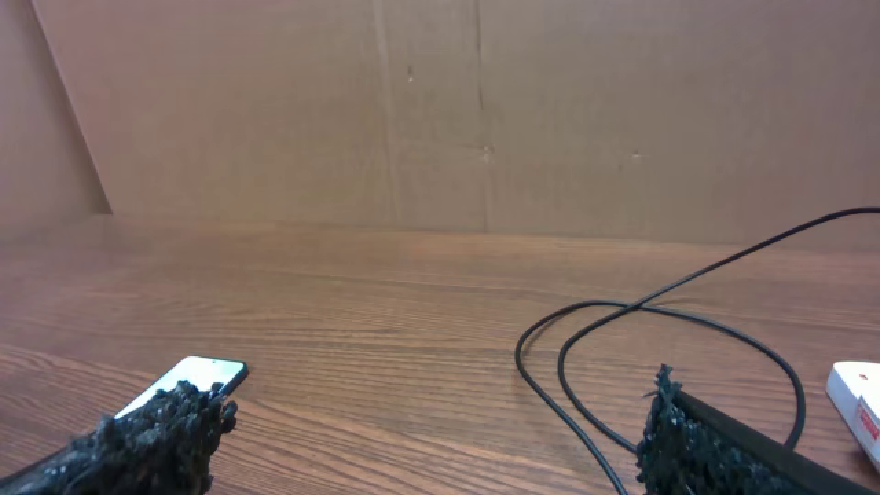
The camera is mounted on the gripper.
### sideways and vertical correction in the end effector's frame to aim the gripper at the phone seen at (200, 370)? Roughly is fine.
It's 9 in left and 8 in down.

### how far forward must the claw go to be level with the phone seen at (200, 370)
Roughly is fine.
10 in or so.

